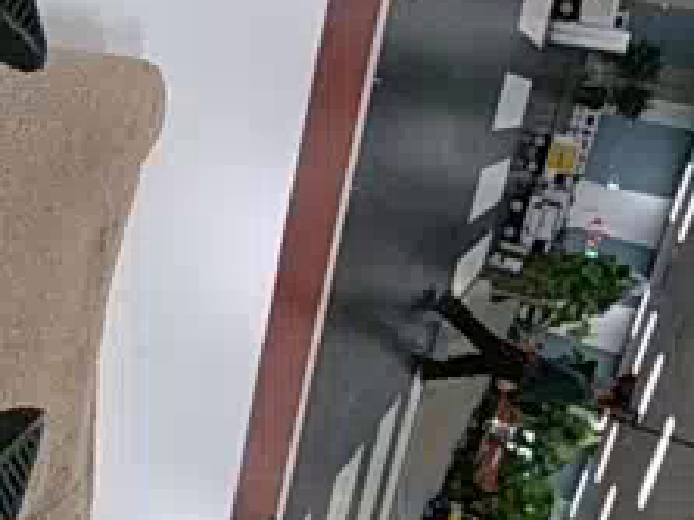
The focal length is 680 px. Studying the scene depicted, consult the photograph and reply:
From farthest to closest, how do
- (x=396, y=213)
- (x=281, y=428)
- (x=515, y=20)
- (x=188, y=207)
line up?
(x=515, y=20) > (x=396, y=213) > (x=281, y=428) > (x=188, y=207)

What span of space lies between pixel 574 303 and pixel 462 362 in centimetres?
268.8

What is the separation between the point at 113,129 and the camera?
0.33 metres

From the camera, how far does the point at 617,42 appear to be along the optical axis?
8.17 m

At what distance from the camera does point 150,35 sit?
0.35 m

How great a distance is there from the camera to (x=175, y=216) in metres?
0.42

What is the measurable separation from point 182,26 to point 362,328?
3.92 metres

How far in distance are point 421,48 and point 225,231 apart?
348.5 centimetres

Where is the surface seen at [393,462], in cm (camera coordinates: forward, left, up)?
(632.4, -42.2, -186.6)

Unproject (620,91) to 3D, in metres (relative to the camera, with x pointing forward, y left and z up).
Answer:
(13.074, -5.236, 3.237)

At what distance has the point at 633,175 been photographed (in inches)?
515.84

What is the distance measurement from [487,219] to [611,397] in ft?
7.37

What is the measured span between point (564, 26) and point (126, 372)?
879.2cm

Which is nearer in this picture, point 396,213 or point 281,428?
point 281,428

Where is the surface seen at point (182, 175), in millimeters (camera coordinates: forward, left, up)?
(418, 104, 53)

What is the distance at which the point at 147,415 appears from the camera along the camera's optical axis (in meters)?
0.47

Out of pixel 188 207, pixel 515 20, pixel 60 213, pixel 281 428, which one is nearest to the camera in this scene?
pixel 60 213

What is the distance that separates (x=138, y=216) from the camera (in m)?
0.39

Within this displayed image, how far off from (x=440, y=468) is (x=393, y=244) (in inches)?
240.57

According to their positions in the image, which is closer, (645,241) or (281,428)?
(281,428)

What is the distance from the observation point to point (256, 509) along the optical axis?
132.53 inches

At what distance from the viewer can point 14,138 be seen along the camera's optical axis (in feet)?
0.92

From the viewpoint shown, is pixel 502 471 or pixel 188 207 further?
pixel 502 471
